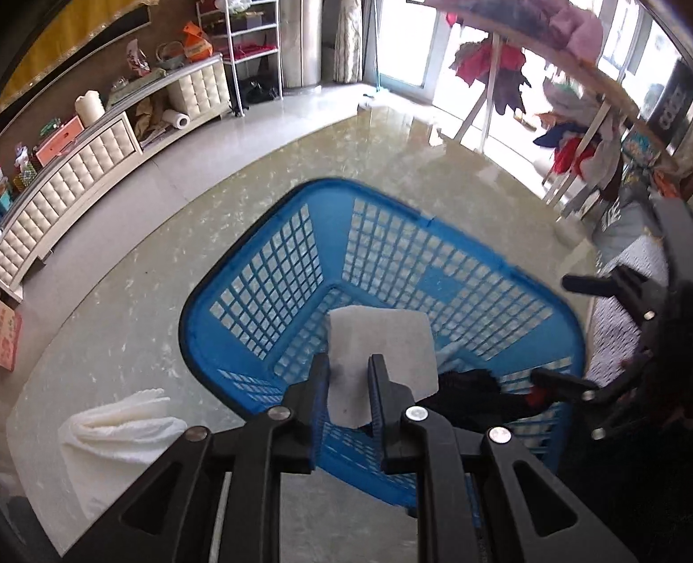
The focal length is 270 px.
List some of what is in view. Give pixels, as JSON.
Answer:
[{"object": "white sponge", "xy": [382, 348]}]

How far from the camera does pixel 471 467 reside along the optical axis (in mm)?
60

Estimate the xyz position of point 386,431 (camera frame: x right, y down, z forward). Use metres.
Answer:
(0.012, 0.045, 0.073)

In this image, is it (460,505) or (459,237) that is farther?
(459,237)

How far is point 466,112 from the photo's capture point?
139.2 cm

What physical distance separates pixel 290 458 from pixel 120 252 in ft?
3.903

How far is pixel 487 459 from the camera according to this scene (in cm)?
5.6

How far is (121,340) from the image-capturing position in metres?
0.256

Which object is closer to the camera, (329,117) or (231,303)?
(231,303)

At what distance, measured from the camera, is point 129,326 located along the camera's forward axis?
26.6cm

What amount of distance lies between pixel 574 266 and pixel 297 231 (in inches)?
18.39

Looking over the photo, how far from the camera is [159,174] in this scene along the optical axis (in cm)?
103.8

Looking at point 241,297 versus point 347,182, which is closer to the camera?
point 241,297

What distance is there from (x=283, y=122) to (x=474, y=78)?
3.428 feet

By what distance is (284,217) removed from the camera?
19.4 cm

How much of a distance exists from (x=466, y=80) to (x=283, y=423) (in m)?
0.870

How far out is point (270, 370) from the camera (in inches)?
9.99

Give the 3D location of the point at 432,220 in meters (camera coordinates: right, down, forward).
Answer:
(0.064, -0.046, 0.193)
